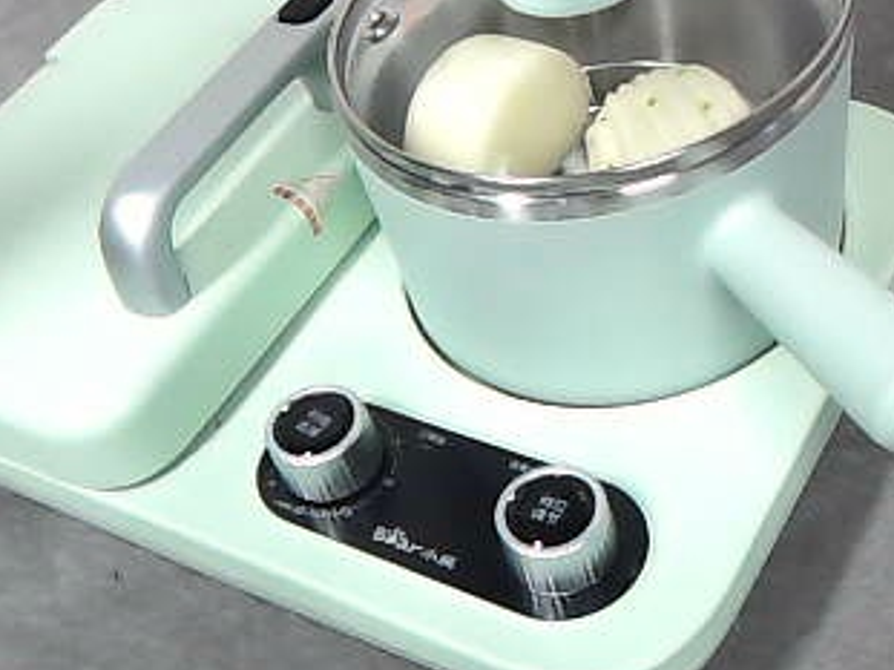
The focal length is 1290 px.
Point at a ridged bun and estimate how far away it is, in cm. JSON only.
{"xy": [671, 113], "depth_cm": 38.8}
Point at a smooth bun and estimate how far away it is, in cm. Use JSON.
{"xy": [492, 104], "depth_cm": 40.5}
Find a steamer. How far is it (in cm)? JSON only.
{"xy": [584, 288], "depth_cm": 36.9}
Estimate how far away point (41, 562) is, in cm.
48.5
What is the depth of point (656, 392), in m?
0.40
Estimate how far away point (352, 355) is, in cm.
44.7
